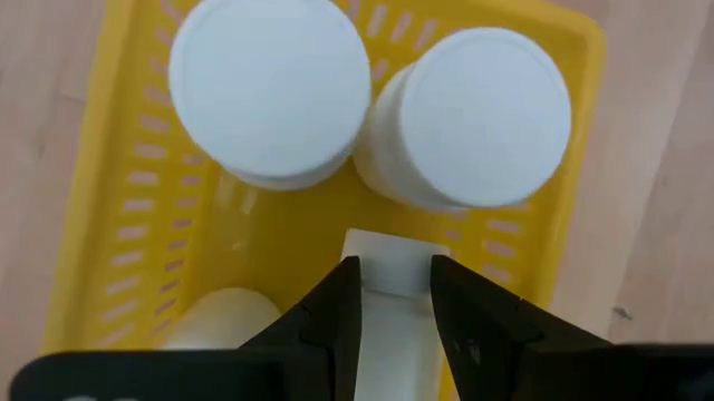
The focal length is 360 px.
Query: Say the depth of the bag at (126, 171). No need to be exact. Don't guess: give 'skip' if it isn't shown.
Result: skip
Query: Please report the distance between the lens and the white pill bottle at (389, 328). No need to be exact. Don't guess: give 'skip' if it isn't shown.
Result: 102 mm
